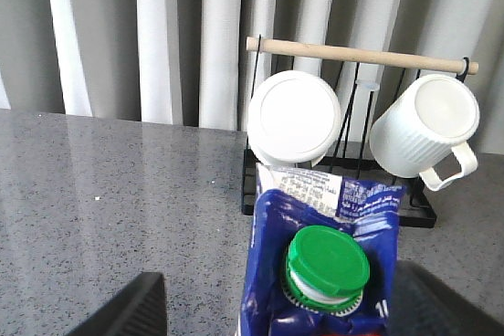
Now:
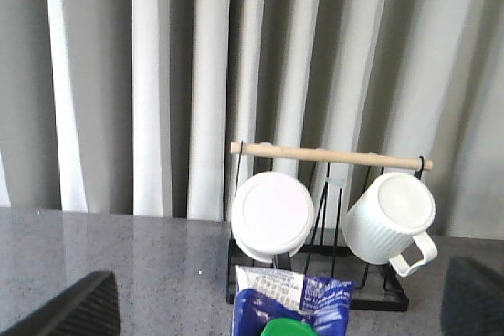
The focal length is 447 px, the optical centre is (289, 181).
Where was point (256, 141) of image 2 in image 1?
[275, 38]
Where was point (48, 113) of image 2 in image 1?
[43, 4]
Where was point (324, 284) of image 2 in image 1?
[366, 188]
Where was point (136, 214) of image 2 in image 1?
[144, 120]
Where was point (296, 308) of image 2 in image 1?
[332, 214]
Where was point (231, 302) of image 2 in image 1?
[247, 212]
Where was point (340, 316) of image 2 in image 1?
[388, 225]
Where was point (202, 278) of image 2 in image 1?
[215, 187]
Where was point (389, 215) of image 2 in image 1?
[426, 122]
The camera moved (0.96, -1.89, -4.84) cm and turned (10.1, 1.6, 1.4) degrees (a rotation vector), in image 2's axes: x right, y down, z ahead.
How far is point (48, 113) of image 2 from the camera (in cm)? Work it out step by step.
Same point in image 1: (43, 4)
Lens distortion: small
Corrected for the turn = (43, 4) rotated by (-10.1, -1.6, -1.4) degrees = (36, 94)
Disparity in y = 94 - 113 = -19 px
Pixels from centre = 94 - 181 = -87 px
Depth = (focal length * move down - pixels from centre * move ahead) / disparity = (447 * (-1.89) - (-87) * (-4.84)) / (-19) = (-844.83 - 421.08) / (-19) = -1265.91 / (-19) = 66.6 cm
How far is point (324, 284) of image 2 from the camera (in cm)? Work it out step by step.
Same point in image 1: (366, 188)
Lens distortion: small
Corrected for the turn = (366, 188) rotated by (-10.1, -1.6, -1.4) degrees = (356, 266)
Disparity in x = 356 - 324 = 32 px
Pixels from centre = 356 - 289 = 67 px
Depth = (focal length * move right - pixels from centre * move ahead) / disparity = (447 * 0.96 - 67 * (-4.84)) / 32 = (429.12 - (-324.28)) / 32 = 753.4 / 32 = 23.5 cm
